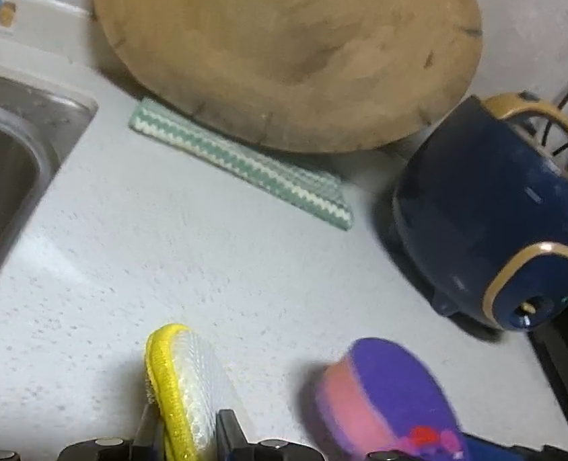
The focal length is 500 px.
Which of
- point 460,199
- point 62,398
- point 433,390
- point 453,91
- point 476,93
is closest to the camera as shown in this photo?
point 62,398

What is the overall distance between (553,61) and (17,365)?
66.8cm

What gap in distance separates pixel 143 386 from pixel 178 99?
325 mm

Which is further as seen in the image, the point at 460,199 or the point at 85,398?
the point at 460,199

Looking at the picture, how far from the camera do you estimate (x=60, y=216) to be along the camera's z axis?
302 millimetres

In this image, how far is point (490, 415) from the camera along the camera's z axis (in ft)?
1.299

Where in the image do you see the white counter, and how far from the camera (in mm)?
(116,232), 318 mm

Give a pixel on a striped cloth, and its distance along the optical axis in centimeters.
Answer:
(244, 165), 46.7 centimeters

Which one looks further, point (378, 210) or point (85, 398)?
point (378, 210)

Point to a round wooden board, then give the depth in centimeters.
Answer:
(285, 4), 46.6 centimeters

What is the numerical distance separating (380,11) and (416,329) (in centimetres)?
31.2

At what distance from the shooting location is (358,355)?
0.253 meters

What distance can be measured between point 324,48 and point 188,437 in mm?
437

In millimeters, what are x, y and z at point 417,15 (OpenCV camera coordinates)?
(147, -225, 482)

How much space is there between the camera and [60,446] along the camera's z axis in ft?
0.607

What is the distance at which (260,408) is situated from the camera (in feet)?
0.873

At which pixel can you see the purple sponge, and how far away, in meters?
(385, 394), 0.239 meters

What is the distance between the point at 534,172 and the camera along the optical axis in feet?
1.299

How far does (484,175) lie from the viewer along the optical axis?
423mm

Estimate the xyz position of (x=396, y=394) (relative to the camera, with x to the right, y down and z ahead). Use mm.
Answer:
(60, 81, 243)

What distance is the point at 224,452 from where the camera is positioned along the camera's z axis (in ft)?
0.365
